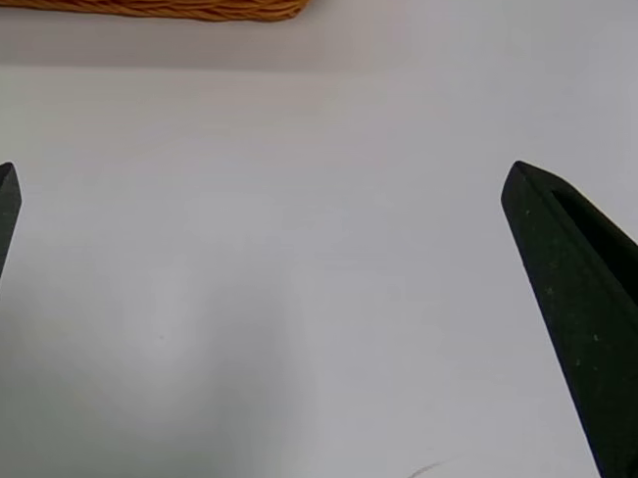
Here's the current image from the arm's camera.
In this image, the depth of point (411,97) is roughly 36.3cm.
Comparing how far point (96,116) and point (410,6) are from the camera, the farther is point (410,6).
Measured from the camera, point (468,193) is 33.1cm away.
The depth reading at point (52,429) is 22.3cm.
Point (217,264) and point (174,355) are 4.6cm apart.
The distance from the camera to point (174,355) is 25.0cm.
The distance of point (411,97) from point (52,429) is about 25.1cm.
